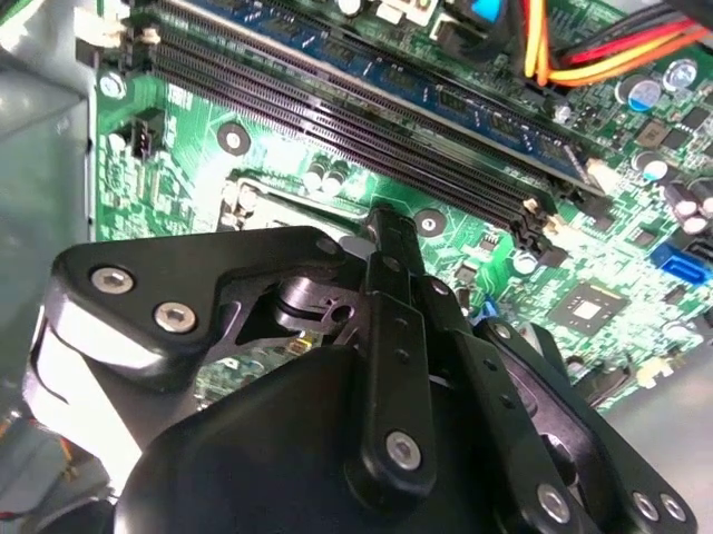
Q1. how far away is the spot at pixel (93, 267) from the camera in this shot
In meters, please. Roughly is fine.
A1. 0.07 m

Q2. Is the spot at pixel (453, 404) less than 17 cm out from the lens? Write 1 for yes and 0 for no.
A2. 1

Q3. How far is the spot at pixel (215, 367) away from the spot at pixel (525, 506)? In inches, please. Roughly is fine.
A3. 8 in

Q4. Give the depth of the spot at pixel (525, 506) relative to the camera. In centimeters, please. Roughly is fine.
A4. 6 cm

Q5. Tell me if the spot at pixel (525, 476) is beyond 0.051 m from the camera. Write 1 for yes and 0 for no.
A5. 1

